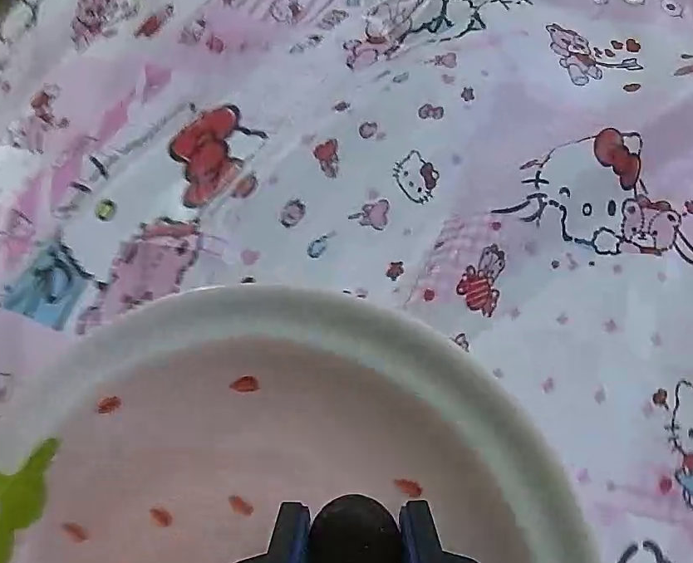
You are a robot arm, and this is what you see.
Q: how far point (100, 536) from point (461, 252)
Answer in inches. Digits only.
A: 5.9
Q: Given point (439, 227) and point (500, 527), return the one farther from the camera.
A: point (439, 227)
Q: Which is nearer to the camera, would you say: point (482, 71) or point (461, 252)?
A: point (461, 252)
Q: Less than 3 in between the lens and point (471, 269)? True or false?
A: false
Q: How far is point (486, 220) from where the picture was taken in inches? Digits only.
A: 6.6
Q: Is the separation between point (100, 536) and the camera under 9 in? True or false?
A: true
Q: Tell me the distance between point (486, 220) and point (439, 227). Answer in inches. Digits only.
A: 0.6
